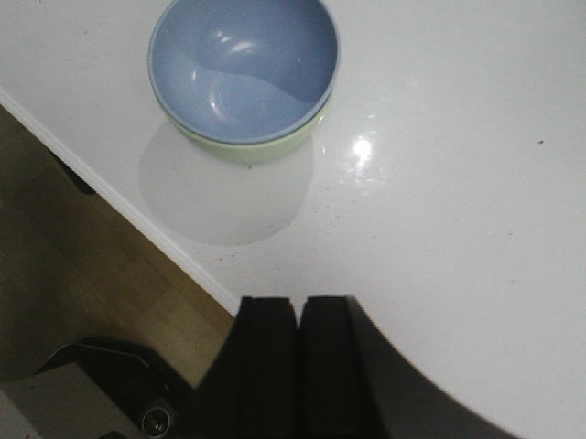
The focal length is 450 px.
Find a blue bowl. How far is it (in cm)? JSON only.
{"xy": [243, 69], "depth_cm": 38.2}
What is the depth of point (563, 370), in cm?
30.9
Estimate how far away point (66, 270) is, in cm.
109.6
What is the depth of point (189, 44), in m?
0.352
